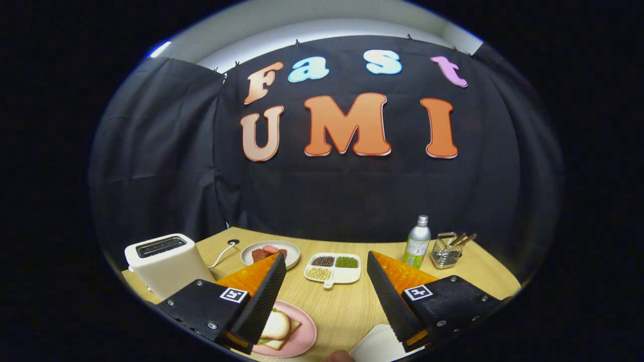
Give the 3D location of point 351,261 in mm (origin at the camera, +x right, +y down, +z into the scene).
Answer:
(78, 259, 458)

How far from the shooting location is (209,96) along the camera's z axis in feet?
2.831

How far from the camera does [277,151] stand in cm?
81.2

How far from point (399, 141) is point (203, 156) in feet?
3.899

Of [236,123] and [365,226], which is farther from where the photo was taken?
[236,123]

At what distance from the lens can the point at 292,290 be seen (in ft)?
1.092

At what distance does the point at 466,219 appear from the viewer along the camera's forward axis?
56.6 cm

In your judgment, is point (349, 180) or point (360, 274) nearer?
point (360, 274)

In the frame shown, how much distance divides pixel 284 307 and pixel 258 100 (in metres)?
1.114

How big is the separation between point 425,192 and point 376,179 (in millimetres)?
233

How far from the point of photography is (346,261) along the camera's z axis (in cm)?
45.6

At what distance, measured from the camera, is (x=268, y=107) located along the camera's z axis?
0.800m

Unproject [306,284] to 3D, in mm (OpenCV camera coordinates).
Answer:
(-53, 293, 362)

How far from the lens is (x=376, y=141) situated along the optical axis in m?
0.652

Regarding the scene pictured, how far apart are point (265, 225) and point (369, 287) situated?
768 millimetres

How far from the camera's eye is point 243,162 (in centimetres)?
90.4

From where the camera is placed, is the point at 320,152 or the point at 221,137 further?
the point at 221,137

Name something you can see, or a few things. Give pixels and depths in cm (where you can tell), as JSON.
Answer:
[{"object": "toaster", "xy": [168, 264]}, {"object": "table", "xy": [347, 307], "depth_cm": 26.9}, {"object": "pink plate", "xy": [302, 335]}, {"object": "bottle", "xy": [417, 242], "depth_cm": 35.7}, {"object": "basket", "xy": [445, 251], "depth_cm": 35.7}]
